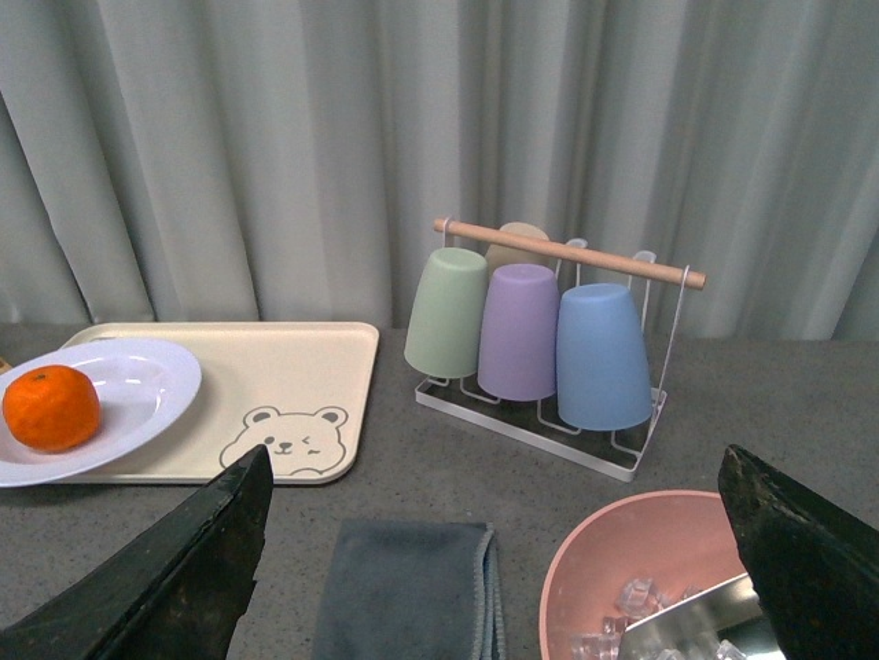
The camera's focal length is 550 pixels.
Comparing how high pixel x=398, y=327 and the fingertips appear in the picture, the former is higher.
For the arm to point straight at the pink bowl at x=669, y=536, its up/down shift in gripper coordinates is 20.6 cm down.
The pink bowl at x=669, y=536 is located 29.0 cm from the end effector's fingertips.
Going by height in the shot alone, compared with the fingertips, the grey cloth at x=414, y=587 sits lower.
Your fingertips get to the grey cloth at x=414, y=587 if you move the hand 2.6 cm to the left, 26.9 cm down and 16.3 cm forward.
